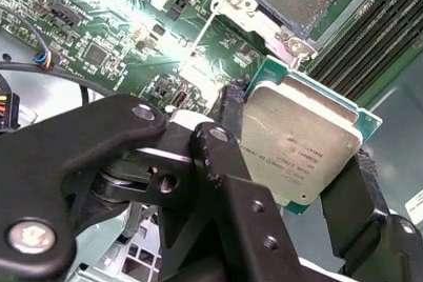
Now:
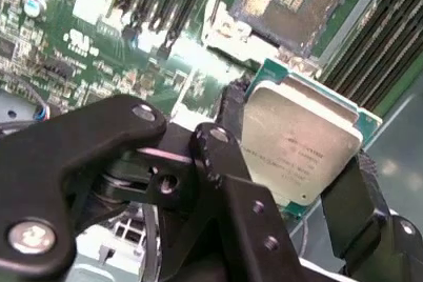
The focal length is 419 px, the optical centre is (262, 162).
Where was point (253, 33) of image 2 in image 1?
[259, 8]
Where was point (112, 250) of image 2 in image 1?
hidden
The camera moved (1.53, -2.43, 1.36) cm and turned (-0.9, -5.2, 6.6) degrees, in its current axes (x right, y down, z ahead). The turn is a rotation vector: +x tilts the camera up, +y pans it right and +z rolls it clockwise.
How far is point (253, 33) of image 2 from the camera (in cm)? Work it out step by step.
Match in image 1: (259, 8)
Lens distortion: small
With the camera's turn undone = (259, 8) rotated by (0.9, 5.2, -6.6) degrees = (279, -1)
Disparity in y = -1 - 33 = -34 px
Pixels from centre = -1 - 162 = -163 px
Depth = (focal length * move down - pixels from centre * move ahead) / disparity = (419 * (-2.43) - (-163) * 1.36) / (-34) = (-1018.17 - (-221.68)) / (-34) = -796.49 / (-34) = 23.4 cm
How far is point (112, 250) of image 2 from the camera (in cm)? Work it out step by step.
Match in image 1: hidden, so can't triangulate
Depth by eye ~ 22.8 cm
